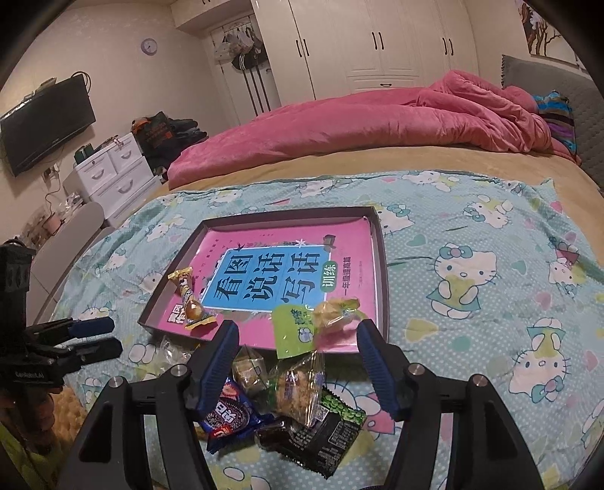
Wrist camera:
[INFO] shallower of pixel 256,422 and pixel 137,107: Pixel 256,422
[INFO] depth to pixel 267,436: 155 mm
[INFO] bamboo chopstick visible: No
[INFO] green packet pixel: 292,332
